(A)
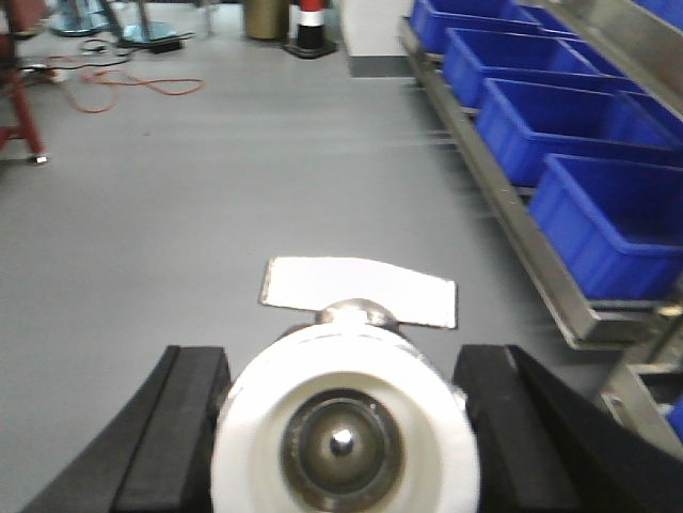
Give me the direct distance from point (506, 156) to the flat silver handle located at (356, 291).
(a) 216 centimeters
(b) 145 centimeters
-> b
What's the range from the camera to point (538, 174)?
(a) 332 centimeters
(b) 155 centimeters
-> b
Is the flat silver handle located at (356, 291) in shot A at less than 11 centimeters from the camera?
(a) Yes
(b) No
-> b
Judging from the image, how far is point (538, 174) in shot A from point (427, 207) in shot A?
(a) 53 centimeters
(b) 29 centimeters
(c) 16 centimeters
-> a
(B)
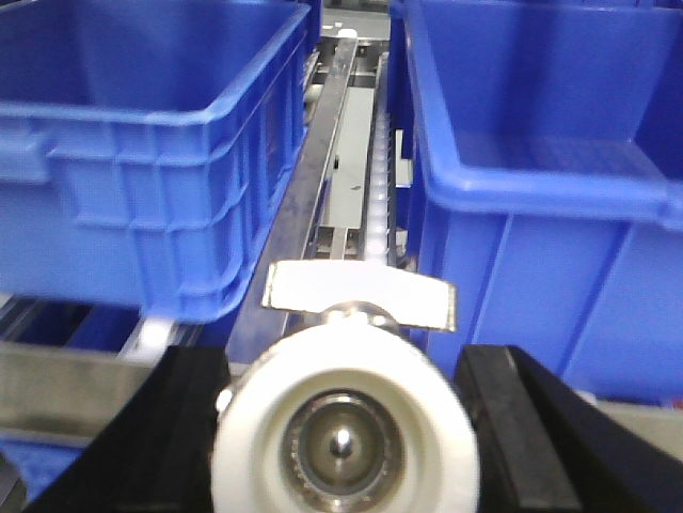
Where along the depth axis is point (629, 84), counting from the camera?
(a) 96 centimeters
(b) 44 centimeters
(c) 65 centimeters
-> c
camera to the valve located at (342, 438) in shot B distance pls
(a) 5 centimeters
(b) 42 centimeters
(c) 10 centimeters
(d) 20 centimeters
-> c
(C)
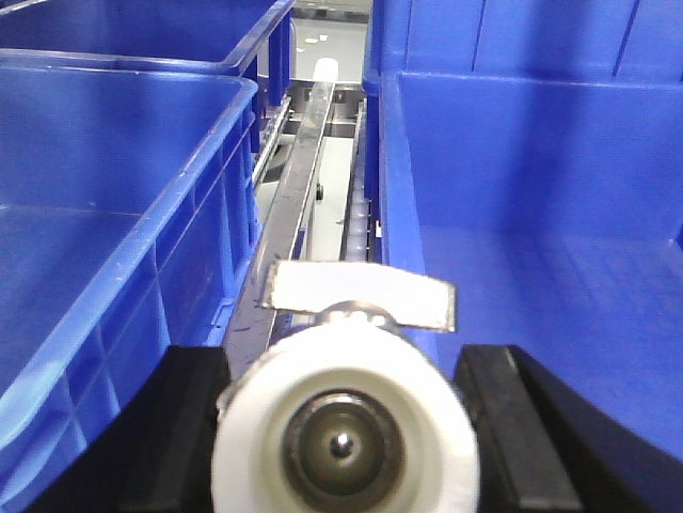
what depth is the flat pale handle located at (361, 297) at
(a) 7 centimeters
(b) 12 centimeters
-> b
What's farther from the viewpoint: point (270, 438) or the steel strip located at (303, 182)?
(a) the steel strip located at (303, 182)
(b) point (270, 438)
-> a
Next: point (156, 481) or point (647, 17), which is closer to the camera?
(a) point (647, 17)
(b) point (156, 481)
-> b
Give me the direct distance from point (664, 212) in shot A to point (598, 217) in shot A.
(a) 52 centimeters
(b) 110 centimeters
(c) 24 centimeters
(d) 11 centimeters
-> a
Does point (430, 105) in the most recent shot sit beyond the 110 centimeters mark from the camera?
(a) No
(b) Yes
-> a
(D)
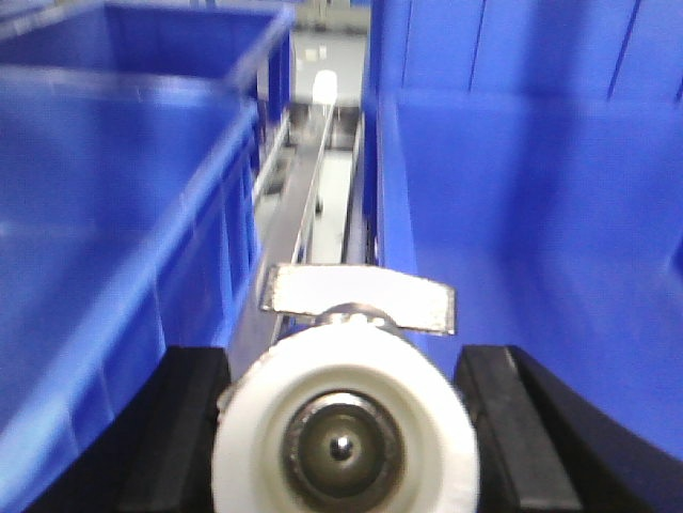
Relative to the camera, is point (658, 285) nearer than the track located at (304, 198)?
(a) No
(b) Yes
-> b
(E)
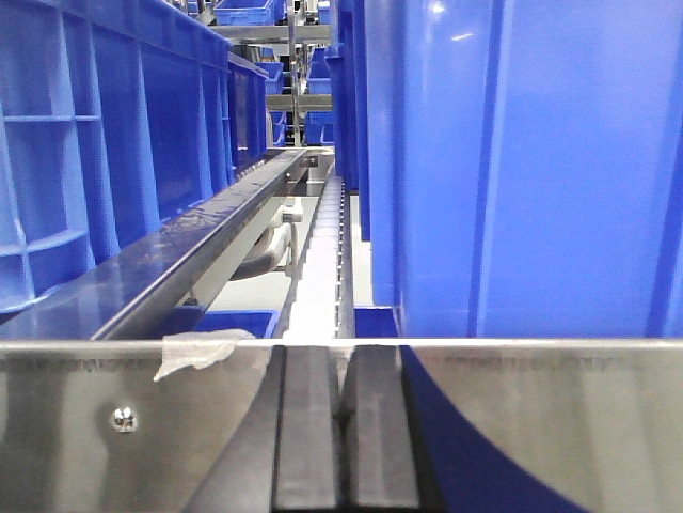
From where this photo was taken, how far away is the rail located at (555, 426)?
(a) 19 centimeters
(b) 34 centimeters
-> a
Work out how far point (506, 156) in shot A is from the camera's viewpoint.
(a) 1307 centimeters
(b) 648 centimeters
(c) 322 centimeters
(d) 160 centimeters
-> d
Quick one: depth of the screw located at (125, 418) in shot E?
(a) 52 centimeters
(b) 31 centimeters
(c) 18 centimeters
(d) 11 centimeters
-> c
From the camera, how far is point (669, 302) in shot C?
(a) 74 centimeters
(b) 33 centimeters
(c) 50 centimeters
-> c
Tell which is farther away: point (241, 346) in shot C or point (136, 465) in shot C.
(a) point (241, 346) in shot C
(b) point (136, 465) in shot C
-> a
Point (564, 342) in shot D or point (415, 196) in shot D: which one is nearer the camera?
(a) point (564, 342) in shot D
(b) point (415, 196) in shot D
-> a
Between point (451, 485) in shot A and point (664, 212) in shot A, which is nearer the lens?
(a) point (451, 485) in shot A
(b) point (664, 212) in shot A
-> a
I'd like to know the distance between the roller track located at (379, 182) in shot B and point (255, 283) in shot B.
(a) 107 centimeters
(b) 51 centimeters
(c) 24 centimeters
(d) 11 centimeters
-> c
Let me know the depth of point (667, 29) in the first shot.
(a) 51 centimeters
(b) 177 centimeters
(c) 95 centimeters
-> c
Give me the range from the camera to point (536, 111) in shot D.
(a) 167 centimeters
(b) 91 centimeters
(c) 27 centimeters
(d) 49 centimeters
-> d
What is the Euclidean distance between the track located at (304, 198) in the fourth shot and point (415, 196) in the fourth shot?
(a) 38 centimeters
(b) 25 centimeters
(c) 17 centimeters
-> c
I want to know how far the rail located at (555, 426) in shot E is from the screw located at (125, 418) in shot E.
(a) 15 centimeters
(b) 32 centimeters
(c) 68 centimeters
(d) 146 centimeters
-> a
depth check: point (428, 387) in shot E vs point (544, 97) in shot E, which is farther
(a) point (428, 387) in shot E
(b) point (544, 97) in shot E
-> b
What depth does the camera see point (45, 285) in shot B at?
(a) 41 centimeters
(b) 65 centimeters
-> a
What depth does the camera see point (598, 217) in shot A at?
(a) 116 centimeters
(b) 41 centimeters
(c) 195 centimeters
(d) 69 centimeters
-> a
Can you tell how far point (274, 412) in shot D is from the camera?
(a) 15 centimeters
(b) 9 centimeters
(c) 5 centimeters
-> b
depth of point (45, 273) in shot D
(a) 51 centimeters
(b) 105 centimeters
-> a
